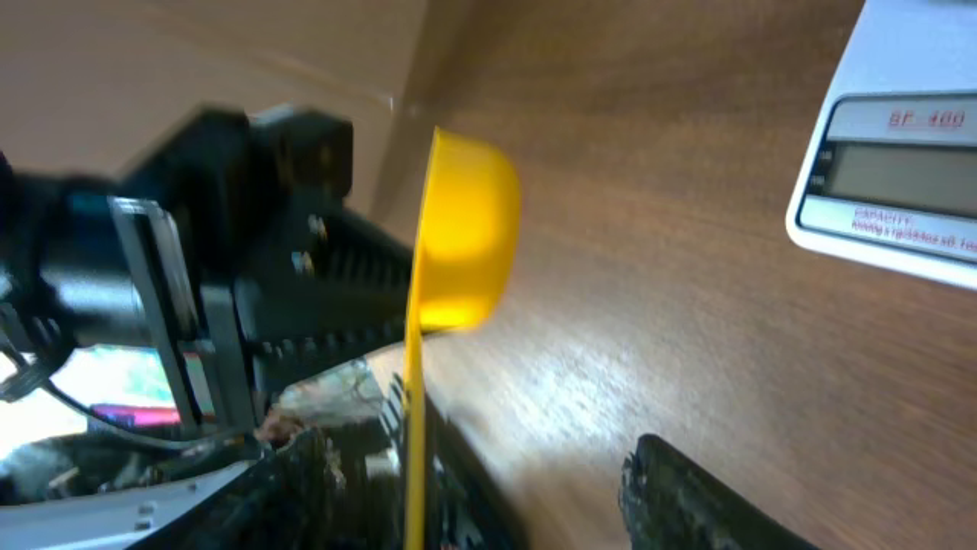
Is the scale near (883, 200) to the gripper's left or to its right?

right

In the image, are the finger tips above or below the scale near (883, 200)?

below

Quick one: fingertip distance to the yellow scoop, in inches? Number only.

2.9

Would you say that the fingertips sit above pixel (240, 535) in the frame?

yes

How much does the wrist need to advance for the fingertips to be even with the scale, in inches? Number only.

4.4

